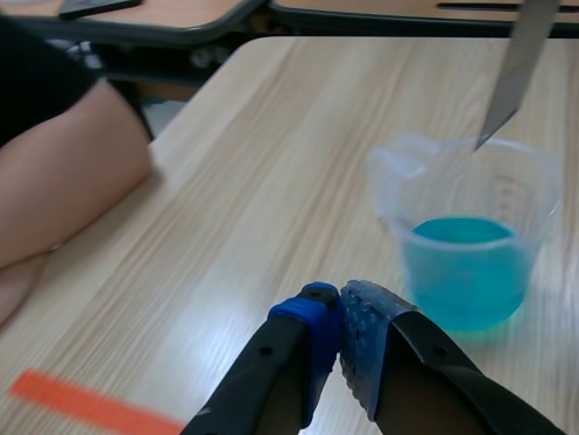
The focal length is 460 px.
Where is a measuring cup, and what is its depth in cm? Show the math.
Location: (466, 215)
Endpoints: (456, 329), (467, 138)
Apparent span = √((467 - 456)² + (329 - 138)²) = 191 px
Physical span ≈ 11.4 cm
Depth = focal length × physical span / apparent span = 460 × 11.4 / 191 = 27.5 cm
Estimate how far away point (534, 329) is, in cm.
28.5
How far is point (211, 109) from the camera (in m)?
0.524
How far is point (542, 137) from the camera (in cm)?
40.5
